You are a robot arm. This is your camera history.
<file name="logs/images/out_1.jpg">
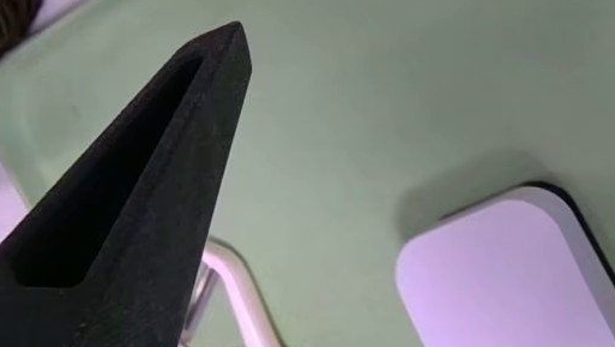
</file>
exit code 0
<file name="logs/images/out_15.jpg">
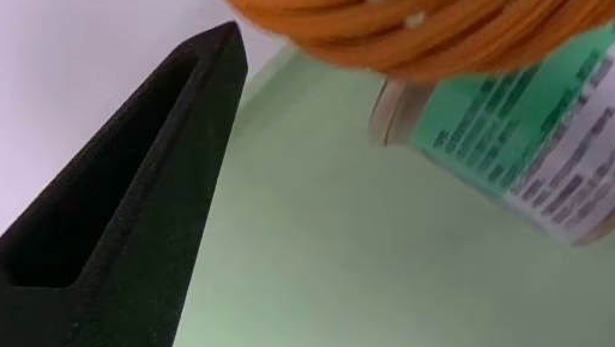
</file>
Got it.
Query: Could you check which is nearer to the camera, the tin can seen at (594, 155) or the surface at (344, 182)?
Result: the tin can seen at (594, 155)
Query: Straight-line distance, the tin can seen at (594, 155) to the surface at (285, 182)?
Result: about 121 mm
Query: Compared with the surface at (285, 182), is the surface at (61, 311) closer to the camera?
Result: yep
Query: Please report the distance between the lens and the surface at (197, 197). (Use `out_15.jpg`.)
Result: about 104 mm
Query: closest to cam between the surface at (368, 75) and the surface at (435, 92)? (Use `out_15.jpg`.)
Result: the surface at (435, 92)
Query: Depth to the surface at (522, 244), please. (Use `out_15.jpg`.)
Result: about 178 mm
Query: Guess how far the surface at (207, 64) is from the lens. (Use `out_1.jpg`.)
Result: about 108 mm
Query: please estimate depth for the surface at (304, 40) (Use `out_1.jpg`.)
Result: about 267 mm
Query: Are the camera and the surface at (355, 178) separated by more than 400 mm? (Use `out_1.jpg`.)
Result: nope
